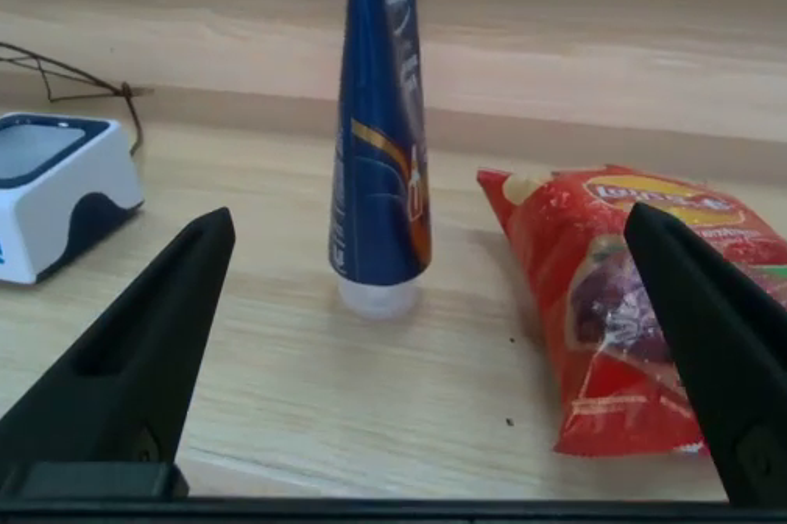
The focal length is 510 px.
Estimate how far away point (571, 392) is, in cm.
19.9
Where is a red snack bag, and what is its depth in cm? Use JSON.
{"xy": [603, 306], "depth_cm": 21.3}
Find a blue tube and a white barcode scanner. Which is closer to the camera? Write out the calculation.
Blue tube: pixel (385, 134), depth ~ 21.0 cm
White barcode scanner: pixel (10, 189), depth ~ 28.0 cm
Comparison: 21.0 < 28.0
Closer to the camera: blue tube
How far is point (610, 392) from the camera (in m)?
0.19
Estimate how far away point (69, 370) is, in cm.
7.5
